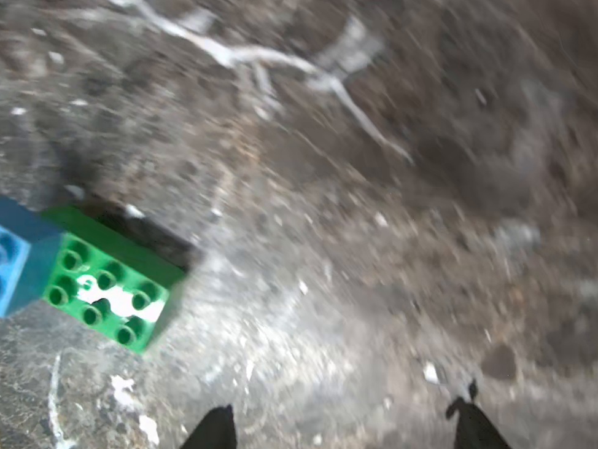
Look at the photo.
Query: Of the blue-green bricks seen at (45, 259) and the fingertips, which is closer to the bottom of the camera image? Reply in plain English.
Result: The fingertips are nearer the bottom of the camera image than the blue-green bricks seen at (45, 259).
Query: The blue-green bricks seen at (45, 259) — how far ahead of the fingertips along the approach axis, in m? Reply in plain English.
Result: Approximately 0.074 m.
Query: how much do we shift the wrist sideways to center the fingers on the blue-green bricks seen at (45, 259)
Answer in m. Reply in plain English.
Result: Around 0.119 m to the left.
